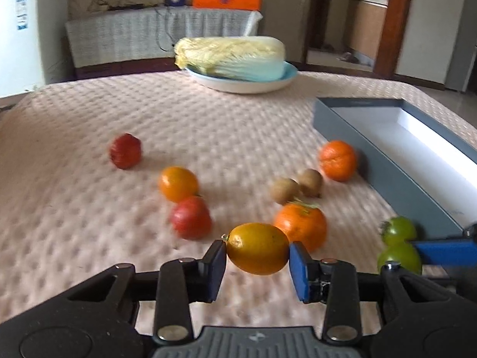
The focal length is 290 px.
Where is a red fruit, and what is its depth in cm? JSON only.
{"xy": [189, 217], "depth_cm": 20.0}
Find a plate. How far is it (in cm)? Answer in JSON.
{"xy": [219, 84], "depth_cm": 43.2}
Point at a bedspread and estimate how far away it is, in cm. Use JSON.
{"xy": [44, 212], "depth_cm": 20.9}
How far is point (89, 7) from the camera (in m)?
1.56
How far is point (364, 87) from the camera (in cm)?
58.4
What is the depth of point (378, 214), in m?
0.26
